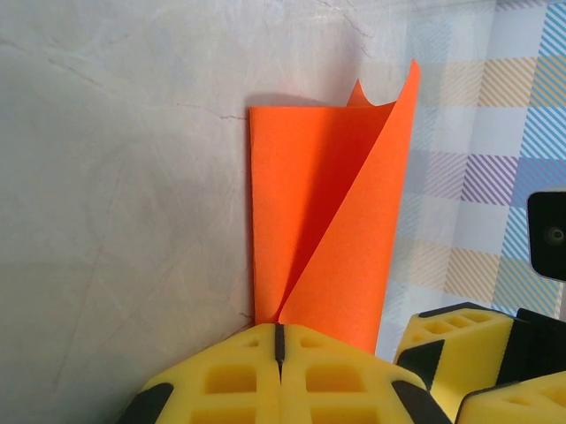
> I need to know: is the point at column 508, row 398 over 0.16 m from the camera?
No.
